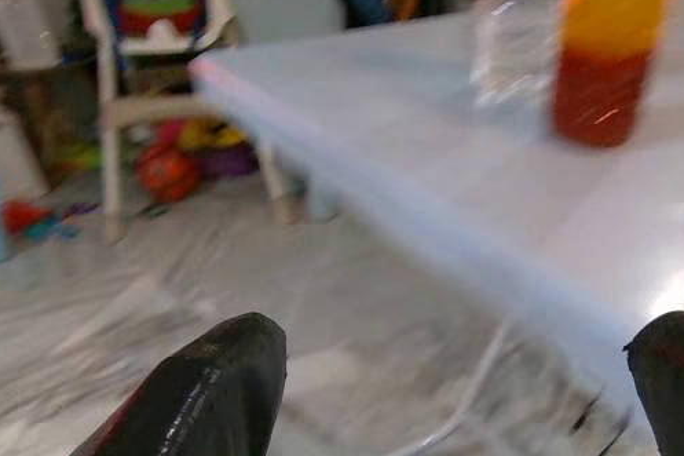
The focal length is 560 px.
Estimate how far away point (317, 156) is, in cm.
44.9
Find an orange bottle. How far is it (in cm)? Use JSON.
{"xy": [614, 17], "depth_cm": 33.0}
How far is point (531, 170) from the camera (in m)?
0.37
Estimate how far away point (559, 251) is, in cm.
29.2
